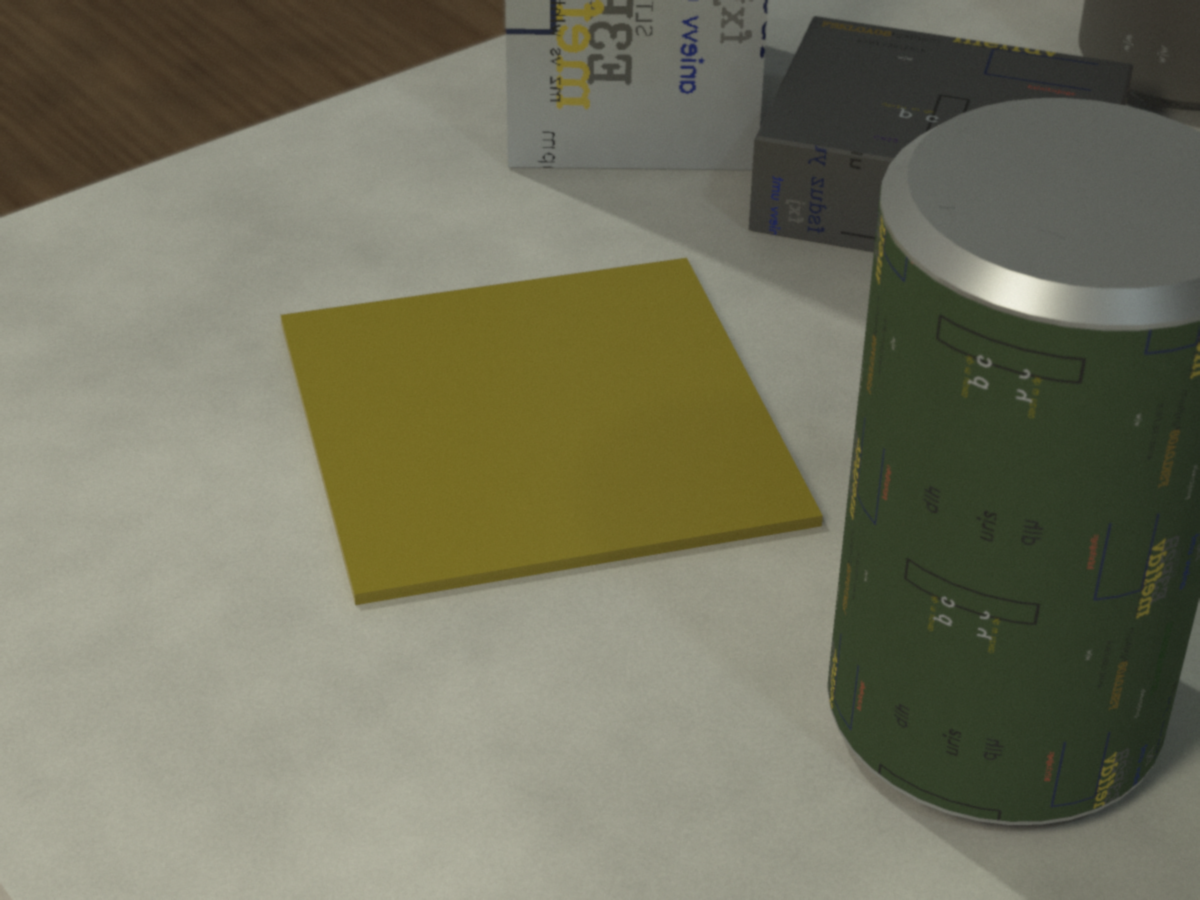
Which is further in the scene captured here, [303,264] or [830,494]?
[303,264]

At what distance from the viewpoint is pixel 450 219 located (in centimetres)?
57.5

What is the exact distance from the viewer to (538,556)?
469 mm

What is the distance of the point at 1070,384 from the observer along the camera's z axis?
0.347 meters

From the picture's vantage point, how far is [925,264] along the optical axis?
1.152 feet

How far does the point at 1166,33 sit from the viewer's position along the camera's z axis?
0.605m

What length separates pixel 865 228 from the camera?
0.561 metres

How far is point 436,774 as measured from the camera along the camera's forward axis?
424mm

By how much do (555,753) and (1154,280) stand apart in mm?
154

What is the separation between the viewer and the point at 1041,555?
36.9cm

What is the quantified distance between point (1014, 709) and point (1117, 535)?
0.139 feet

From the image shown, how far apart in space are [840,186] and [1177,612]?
0.195m

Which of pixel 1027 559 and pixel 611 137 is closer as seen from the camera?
pixel 1027 559

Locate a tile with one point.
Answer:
(537, 429)

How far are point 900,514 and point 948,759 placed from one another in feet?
0.172

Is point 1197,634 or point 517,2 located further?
point 517,2

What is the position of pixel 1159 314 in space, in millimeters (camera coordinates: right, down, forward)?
(86, -21, 340)

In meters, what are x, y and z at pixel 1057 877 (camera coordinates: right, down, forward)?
(0.084, 0.078, 0.407)
